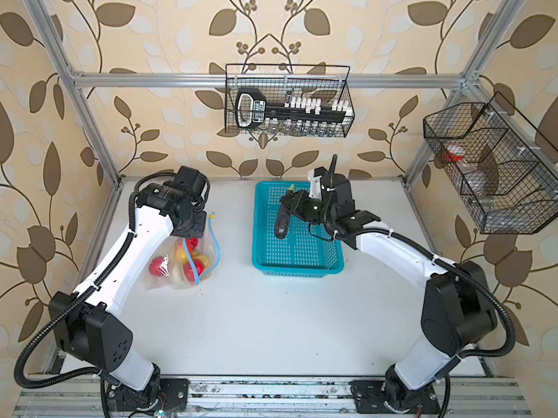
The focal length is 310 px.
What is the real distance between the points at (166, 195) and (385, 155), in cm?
94.6
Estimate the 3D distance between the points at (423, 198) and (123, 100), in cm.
115.6
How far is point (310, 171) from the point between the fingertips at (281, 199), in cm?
11.4
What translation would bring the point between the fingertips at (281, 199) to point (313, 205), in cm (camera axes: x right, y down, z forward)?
6.3, 2.0, -11.9
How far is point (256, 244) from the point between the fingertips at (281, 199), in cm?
15.4
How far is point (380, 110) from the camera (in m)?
1.03
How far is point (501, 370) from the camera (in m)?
0.82
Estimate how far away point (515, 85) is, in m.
0.79
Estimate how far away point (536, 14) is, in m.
0.74
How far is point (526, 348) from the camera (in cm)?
74.6
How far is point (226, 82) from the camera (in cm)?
91.6
